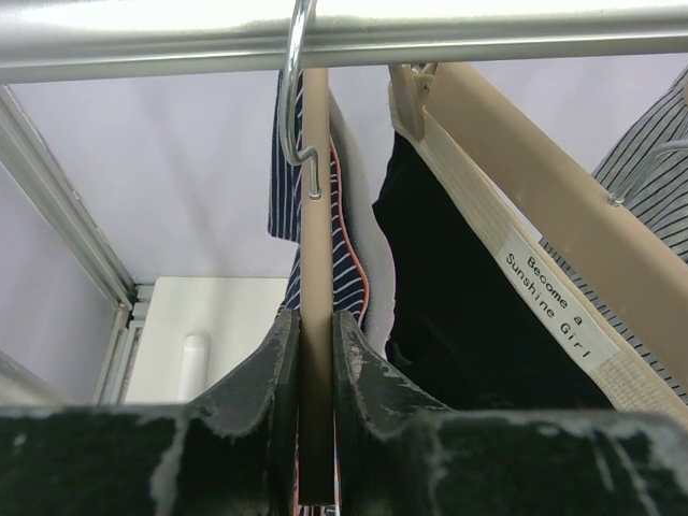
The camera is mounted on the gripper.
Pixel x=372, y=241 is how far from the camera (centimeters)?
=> approximately 18.9 centimeters
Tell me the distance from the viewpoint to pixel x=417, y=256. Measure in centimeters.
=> approximately 30.6 centimeters
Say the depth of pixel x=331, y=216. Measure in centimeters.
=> approximately 17.1 centimeters
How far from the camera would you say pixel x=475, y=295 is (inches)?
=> approximately 10.6 inches
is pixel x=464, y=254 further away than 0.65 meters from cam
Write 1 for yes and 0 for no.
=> 0
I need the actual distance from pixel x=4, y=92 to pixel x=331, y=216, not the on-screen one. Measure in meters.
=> approximately 0.422 meters
